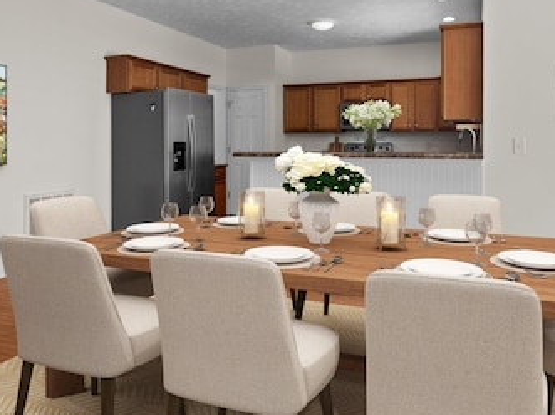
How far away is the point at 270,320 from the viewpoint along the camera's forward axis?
55.7 inches

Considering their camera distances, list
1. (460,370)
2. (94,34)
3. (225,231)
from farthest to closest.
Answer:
(94,34), (225,231), (460,370)

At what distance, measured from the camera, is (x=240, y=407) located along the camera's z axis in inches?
60.9

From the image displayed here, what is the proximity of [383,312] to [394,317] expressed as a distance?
3 cm

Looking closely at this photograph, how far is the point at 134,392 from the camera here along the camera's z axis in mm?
2438

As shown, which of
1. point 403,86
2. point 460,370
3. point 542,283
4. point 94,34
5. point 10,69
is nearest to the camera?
point 460,370

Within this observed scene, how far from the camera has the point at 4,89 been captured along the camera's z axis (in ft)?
13.3

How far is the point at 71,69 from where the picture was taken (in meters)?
4.67

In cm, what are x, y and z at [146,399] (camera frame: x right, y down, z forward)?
(-57, 82, 238)

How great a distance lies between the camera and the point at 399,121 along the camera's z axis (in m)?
6.68

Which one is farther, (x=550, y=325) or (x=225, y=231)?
(x=225, y=231)

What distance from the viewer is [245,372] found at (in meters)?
1.51

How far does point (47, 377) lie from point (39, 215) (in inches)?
28.0

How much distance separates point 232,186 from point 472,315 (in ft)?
19.7

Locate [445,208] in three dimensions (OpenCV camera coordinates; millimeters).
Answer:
(873, -6, 2625)

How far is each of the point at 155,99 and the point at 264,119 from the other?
7.68 ft

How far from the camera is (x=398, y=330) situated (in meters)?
1.26

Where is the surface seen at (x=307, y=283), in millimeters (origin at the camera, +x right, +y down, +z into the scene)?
(97, 229, 1629)

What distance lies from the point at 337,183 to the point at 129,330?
0.93 m

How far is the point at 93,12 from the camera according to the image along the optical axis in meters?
4.83

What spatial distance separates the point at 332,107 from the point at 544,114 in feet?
12.6

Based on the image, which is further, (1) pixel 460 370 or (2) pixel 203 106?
(2) pixel 203 106

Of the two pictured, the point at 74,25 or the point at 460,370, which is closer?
the point at 460,370
